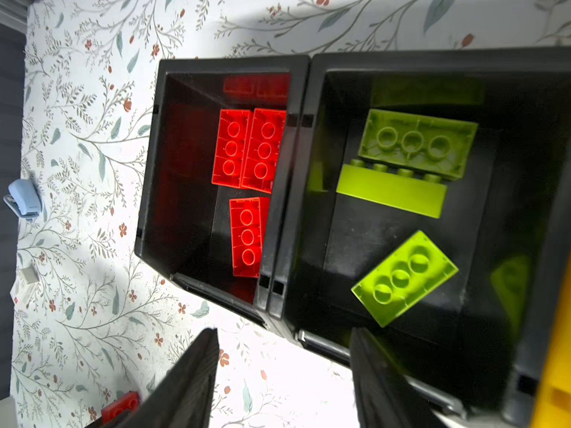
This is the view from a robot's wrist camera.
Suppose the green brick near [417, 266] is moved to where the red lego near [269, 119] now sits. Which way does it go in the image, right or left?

left

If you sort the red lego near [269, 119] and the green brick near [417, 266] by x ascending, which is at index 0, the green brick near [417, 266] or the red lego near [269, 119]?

the red lego

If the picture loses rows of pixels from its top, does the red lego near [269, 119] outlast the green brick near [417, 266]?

no

